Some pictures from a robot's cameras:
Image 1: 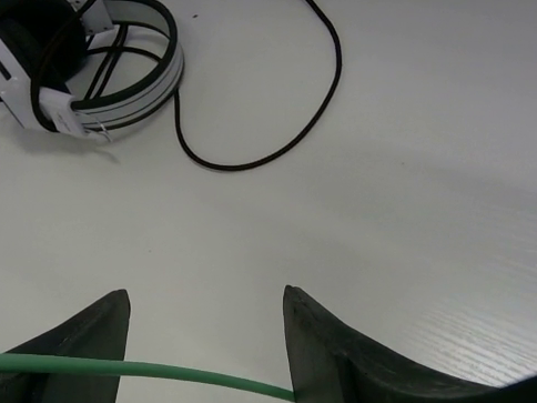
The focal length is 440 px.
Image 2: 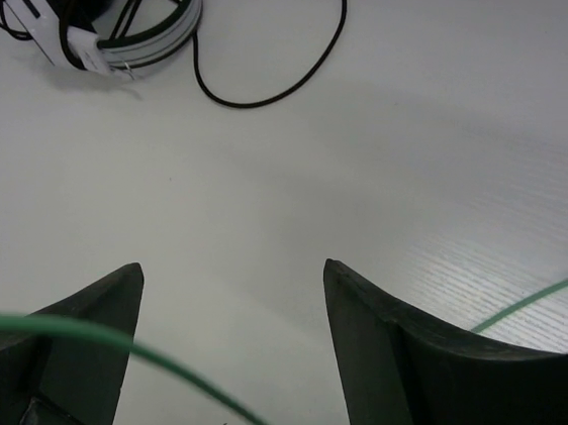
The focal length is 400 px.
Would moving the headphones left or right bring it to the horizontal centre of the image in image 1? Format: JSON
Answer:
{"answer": "right"}
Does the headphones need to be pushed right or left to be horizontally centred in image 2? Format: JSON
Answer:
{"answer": "right"}
